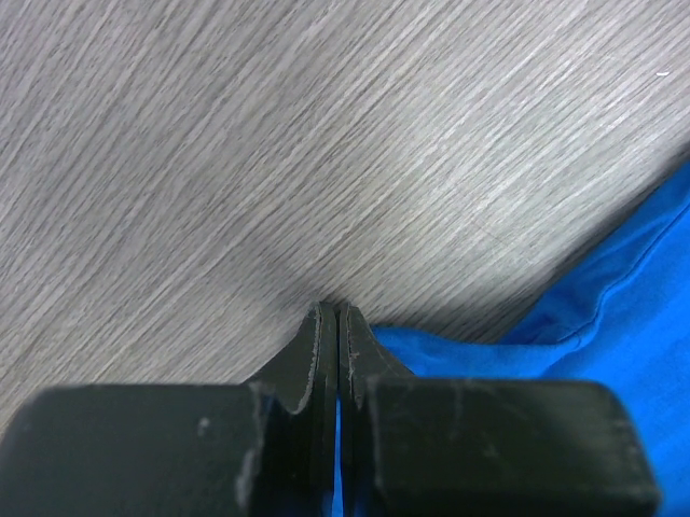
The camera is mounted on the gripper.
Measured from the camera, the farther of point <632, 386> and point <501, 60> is point <632, 386>.
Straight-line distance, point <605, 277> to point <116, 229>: 0.167m.
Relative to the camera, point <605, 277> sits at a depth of 0.138m.
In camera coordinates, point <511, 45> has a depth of 0.122m.
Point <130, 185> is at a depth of 0.142m.
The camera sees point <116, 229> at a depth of 0.148m.
